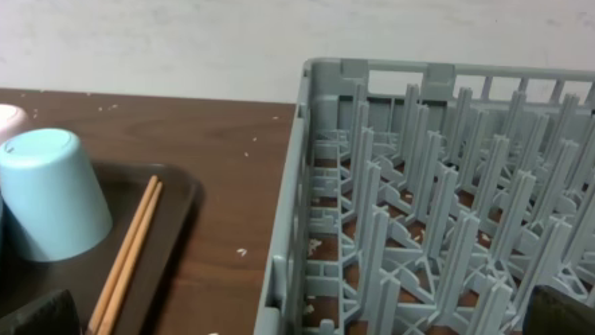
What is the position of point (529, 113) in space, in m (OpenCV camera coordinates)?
(0.231, -0.053, 0.428)

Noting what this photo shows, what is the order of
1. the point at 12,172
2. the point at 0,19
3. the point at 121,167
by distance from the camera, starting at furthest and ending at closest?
1. the point at 0,19
2. the point at 121,167
3. the point at 12,172

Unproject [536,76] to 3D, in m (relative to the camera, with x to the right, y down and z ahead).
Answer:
(0.253, -0.097, 0.455)

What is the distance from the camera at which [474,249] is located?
347mm

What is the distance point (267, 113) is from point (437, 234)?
0.315 metres

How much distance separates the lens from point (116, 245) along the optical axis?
0.351 metres

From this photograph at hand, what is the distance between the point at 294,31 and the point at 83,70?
0.998 feet

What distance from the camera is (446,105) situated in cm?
46.5

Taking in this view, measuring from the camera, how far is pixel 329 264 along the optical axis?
1.054 ft

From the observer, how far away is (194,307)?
303 millimetres

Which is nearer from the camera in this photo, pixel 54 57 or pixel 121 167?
pixel 121 167

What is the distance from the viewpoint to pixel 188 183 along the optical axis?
42.0 cm

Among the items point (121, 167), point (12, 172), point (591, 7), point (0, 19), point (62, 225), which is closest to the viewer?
point (12, 172)

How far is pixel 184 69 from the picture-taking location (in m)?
0.601

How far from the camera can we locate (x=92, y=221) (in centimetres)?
34.0

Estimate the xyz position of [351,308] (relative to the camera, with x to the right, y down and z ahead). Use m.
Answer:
(0.036, 0.093, 0.289)

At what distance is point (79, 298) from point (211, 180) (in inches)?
6.59

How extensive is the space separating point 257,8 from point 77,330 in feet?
1.690

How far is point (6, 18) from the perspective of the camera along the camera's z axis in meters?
0.586

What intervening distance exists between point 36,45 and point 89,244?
0.397 metres

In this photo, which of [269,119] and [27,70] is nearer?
[269,119]

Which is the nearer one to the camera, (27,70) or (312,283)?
(312,283)

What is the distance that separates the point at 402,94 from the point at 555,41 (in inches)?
8.98
